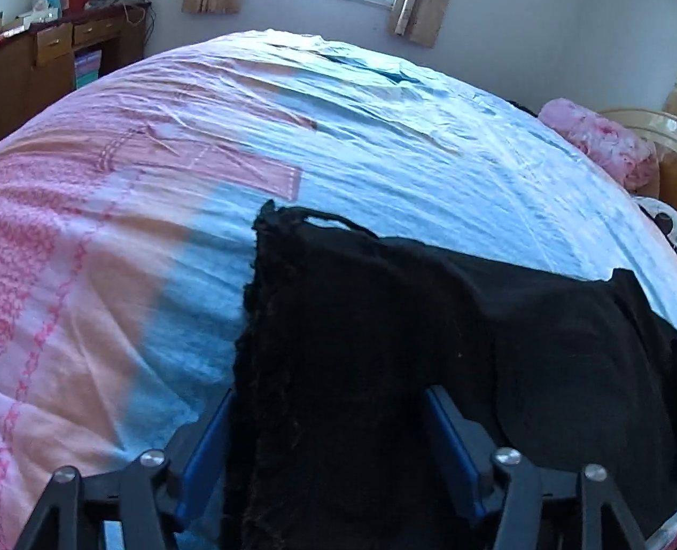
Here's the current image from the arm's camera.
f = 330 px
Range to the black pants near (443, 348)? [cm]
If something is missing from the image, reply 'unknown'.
11.3 centimeters

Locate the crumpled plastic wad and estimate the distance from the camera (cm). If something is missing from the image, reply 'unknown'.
unknown

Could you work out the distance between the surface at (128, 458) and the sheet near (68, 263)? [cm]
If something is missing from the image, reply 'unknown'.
9.4 centimeters

